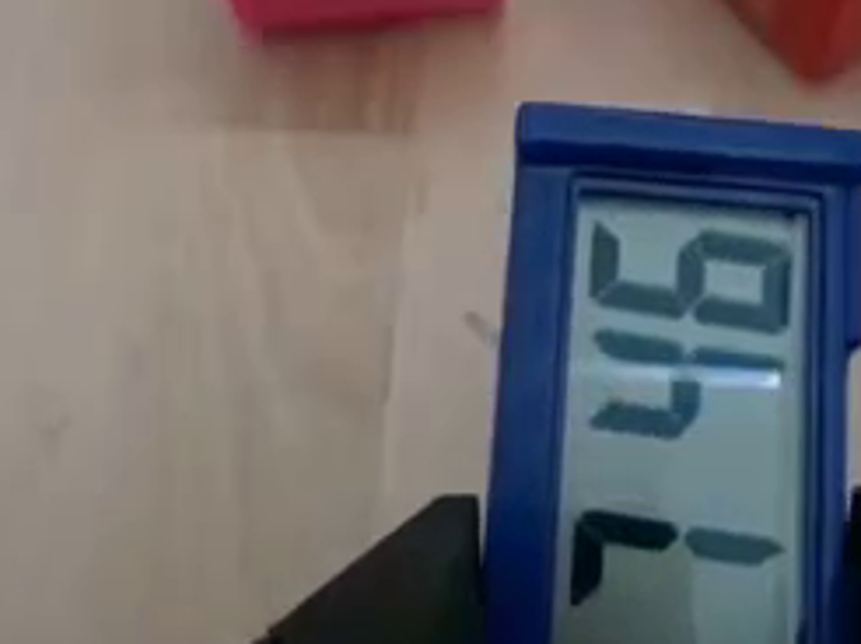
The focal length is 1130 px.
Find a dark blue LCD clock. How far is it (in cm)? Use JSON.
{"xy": [687, 453], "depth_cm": 10.1}
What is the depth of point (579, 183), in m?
0.107
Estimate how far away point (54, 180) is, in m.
0.156
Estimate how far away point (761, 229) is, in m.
0.106
